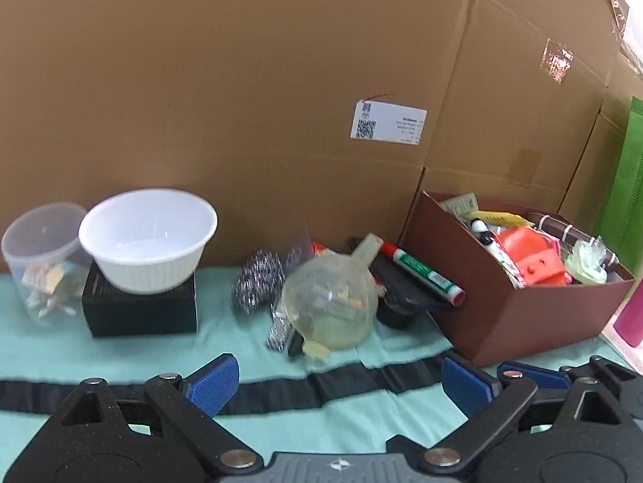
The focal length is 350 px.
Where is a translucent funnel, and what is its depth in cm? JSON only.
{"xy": [333, 306], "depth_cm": 27.6}
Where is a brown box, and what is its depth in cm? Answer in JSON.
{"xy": [530, 315], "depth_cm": 28.4}
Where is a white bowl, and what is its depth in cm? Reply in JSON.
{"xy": [149, 240], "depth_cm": 28.4}
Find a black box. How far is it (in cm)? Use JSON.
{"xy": [139, 306], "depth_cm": 24.4}
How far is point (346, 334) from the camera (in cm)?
28.7
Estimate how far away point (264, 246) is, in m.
0.367
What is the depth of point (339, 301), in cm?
27.5
